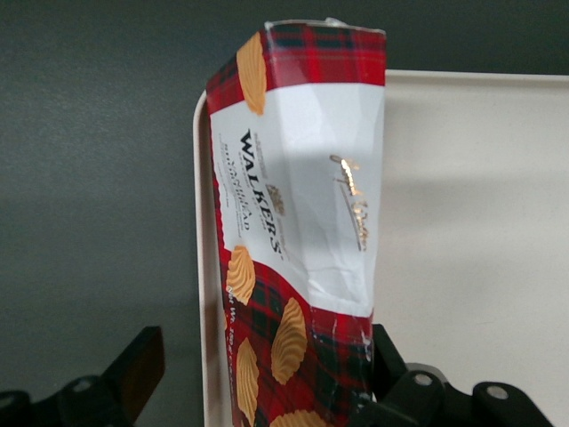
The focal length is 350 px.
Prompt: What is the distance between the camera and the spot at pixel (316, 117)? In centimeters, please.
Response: Its depth is about 10.7 centimeters.

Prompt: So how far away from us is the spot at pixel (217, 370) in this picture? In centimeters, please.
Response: Close to 22.9 centimeters.

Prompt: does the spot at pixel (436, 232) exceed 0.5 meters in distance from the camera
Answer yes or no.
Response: No.

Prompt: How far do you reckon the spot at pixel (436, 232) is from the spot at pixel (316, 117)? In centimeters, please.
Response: Approximately 15.7 centimeters.

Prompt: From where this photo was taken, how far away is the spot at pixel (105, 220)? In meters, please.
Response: About 0.212 meters from the camera.

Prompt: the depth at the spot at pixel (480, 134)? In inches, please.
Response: Approximately 8.7 inches.

